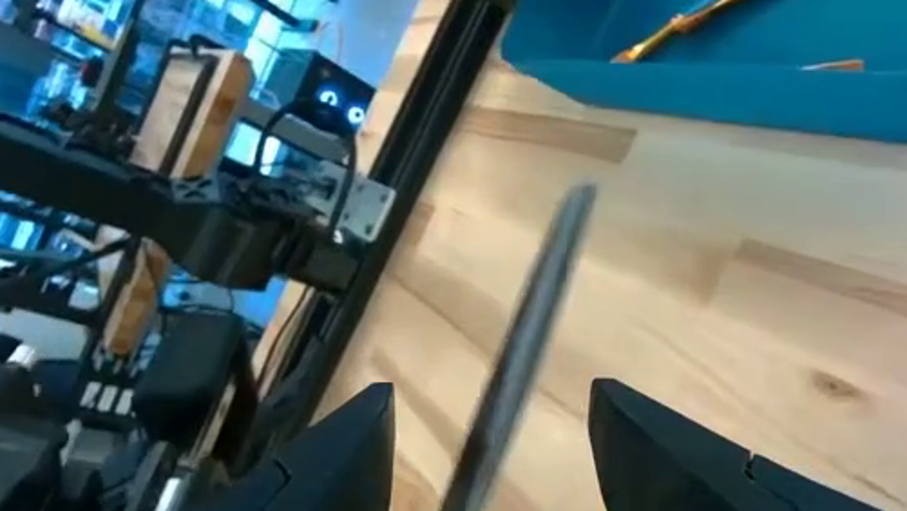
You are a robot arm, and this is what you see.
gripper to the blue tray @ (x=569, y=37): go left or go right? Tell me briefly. Easy: right.
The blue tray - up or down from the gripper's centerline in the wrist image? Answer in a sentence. Camera frame says up.
